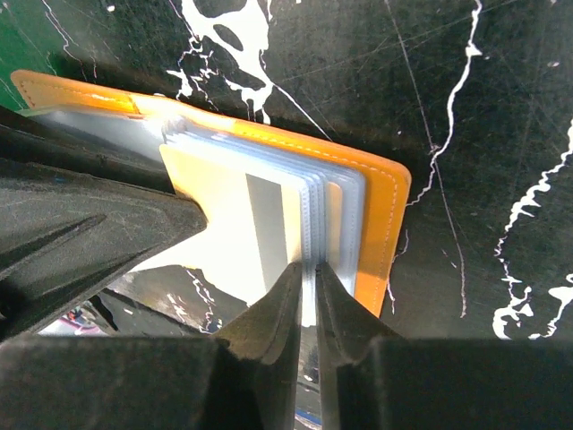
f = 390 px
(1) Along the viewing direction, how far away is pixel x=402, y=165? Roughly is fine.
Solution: I'd estimate 11 centimeters.
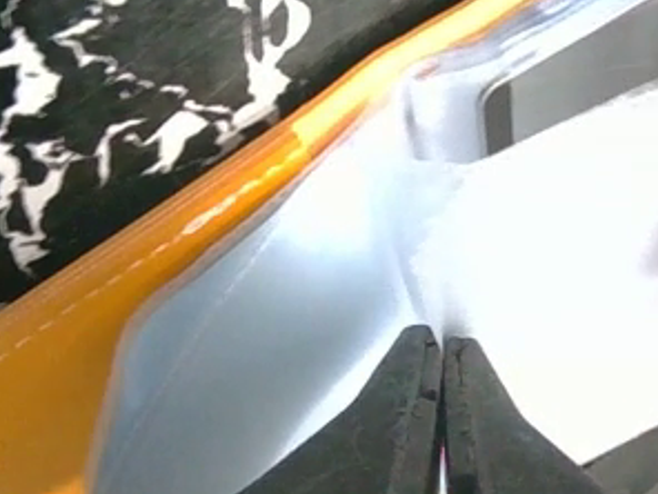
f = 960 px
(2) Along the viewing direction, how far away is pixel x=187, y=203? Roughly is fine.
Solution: I'd estimate 12 centimeters.
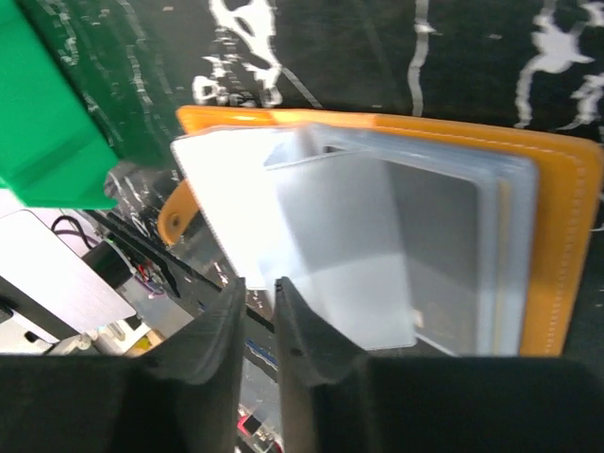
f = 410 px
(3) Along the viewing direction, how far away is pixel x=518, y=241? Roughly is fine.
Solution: I'd estimate 11 centimeters.
